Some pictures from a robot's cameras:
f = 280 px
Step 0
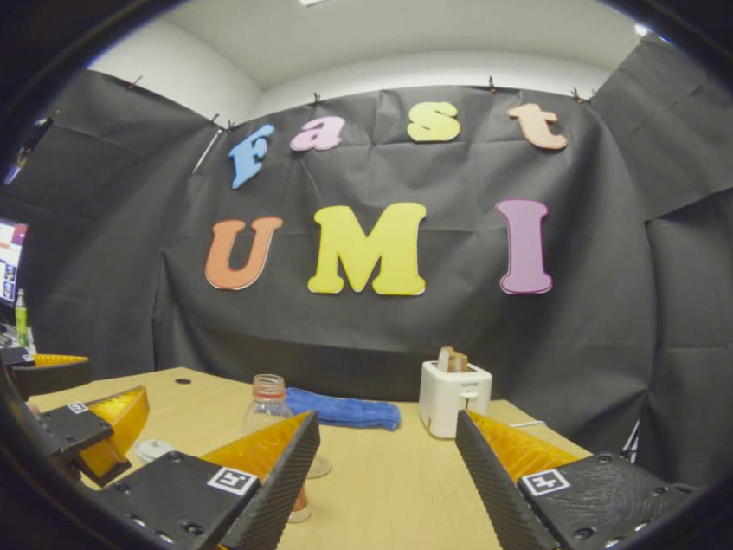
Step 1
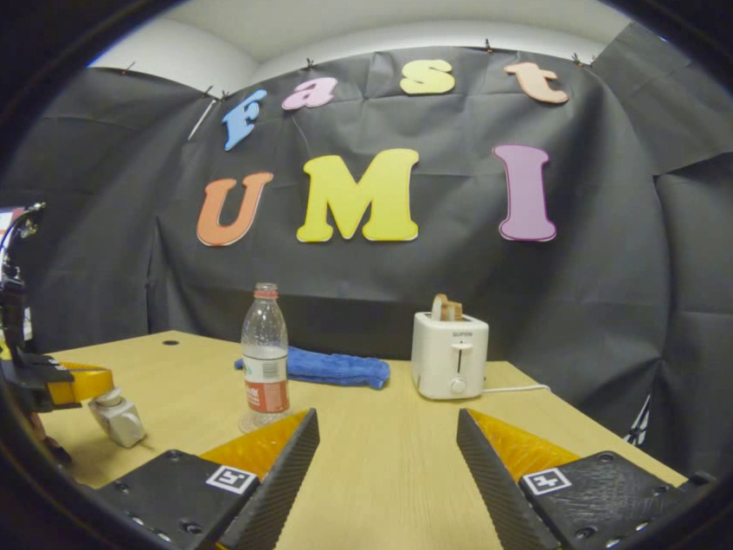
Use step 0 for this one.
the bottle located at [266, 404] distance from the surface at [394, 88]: 157 cm.
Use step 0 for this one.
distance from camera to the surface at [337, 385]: 79 cm.
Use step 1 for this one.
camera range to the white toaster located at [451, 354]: 44 cm.
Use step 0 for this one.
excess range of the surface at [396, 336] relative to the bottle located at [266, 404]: 53 cm.
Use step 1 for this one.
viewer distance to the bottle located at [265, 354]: 32 cm.
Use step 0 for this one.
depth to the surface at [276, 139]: 120 cm.
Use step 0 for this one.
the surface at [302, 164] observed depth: 107 cm.
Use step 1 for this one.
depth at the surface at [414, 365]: 59 cm.
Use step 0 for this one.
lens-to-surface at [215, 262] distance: 103 cm.
